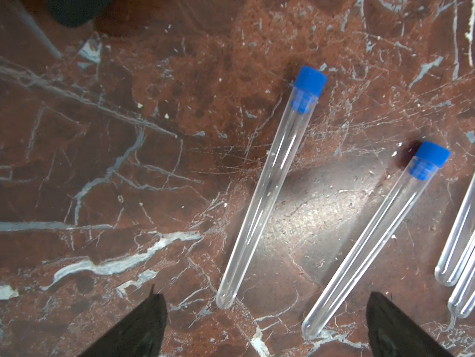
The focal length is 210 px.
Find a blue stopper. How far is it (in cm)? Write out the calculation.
Pixel: (310, 82)
Endpoints: (298, 74), (323, 87)
Apparent size = sqrt((323 - 298)^2 + (87 - 74)^2) = 28 px
Actual size: about 1.5 cm
Depth = focal length * actual size / apparent size = 210 * 1.5 / 28 = 11.2 cm
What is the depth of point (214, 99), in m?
0.121
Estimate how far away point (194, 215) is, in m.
0.142
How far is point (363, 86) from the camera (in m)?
0.123
